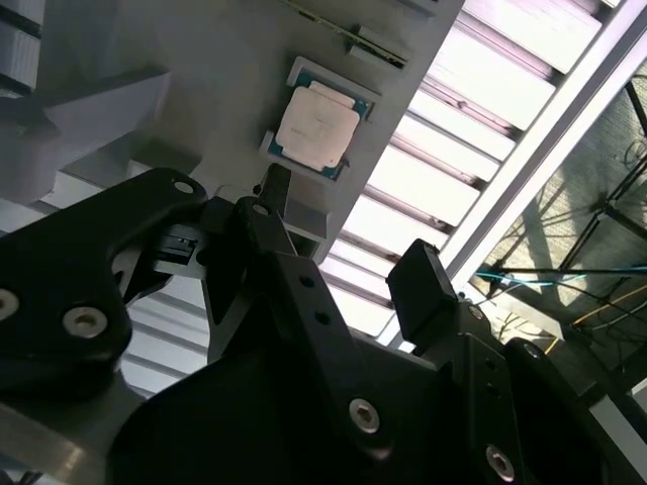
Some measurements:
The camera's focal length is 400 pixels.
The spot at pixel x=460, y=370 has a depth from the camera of 0.087 m.
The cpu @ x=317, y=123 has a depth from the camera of 0.243 m.
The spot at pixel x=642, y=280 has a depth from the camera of 1.278 m.
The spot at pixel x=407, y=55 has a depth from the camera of 0.218 m.
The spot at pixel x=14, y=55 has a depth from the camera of 0.246 m.
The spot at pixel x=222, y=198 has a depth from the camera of 0.120 m.
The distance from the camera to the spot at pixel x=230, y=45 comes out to 0.237 m.
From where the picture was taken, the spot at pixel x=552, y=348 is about 1.416 m away.
